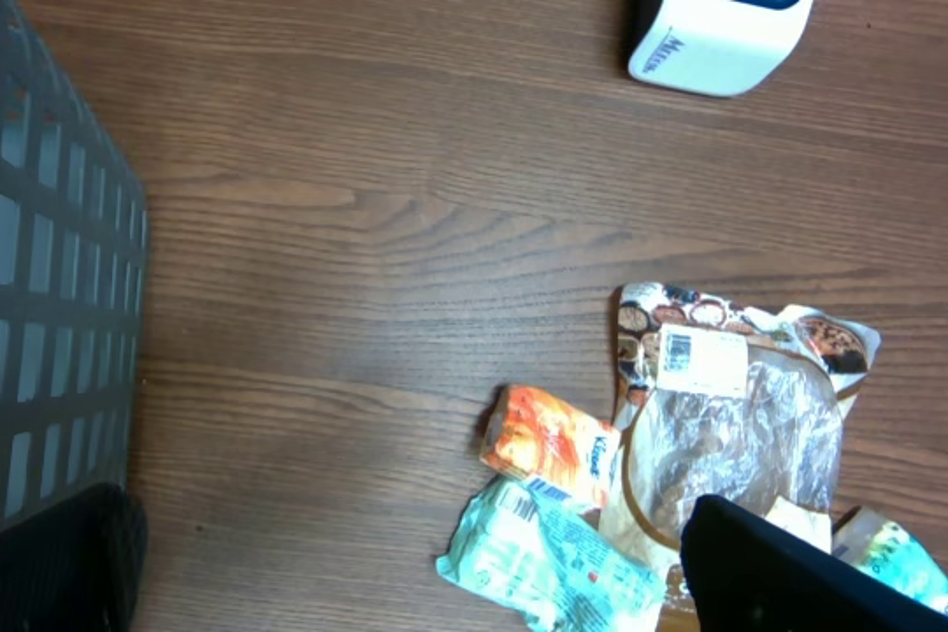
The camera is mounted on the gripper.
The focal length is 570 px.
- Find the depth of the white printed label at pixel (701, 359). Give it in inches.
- 13.5in
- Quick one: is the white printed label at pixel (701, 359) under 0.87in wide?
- No
